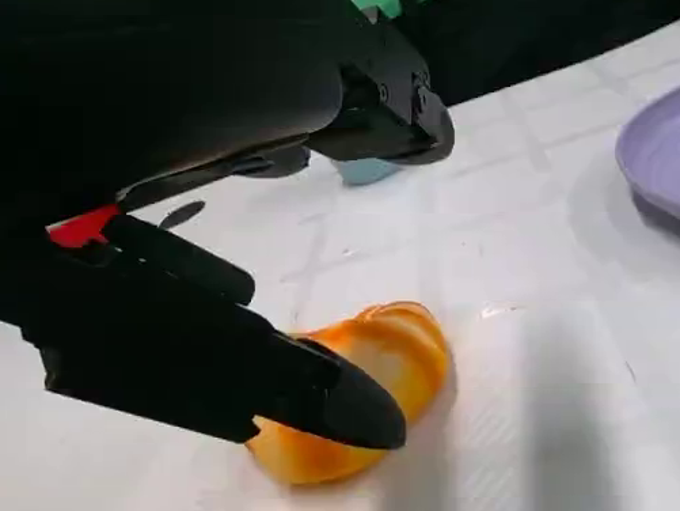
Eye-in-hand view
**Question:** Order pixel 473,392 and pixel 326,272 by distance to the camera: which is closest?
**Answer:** Pixel 473,392, it seems.

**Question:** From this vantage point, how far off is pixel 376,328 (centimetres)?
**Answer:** I'd estimate 23.7 cm.

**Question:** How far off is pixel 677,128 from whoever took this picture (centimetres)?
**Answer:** Approximately 31.8 cm.

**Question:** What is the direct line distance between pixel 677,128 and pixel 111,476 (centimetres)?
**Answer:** That's roughly 38.3 cm.

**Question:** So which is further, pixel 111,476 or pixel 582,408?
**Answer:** The more distant is pixel 111,476.

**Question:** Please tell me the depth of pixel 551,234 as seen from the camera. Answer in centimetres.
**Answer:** 31.6 cm, roughly.

